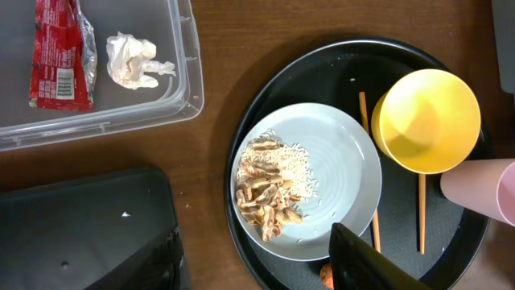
Could a small rightward step, from the camera's view, help line the gripper up with the crumpled white tissue?
A: no
B: yes

A

If we want the crumpled white tissue and the red snack wrapper less likely to touch, which way should the red snack wrapper be nudged sideways in the picture, left or right?
A: left
B: right

A

If the red snack wrapper were pushed directly toward the centre of the photo, which way would it move in the image, right or left?
A: right
B: left

A

